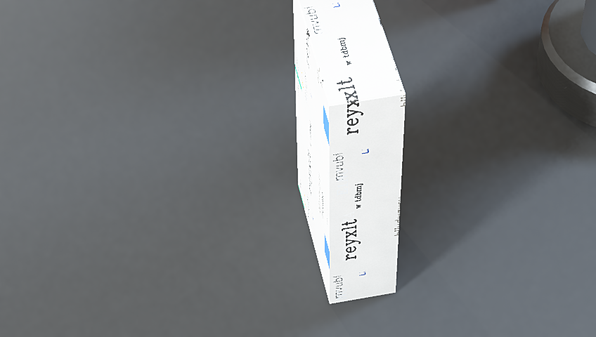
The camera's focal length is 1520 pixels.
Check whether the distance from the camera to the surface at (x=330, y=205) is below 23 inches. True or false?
false
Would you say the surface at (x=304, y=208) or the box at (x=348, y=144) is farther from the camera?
the surface at (x=304, y=208)
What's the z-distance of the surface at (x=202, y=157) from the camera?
around 35.8 inches
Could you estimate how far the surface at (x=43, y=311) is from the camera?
around 32.9 inches
